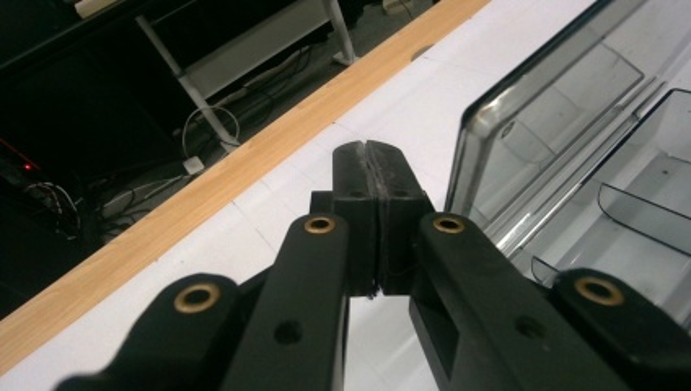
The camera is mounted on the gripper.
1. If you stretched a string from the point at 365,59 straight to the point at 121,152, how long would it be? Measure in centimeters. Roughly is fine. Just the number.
146
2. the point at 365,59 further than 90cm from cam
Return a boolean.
False
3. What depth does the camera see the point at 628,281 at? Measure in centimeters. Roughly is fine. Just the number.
18
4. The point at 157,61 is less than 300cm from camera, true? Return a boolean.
True
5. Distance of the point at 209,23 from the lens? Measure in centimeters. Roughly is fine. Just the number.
140
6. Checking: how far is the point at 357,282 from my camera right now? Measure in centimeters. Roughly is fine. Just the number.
10
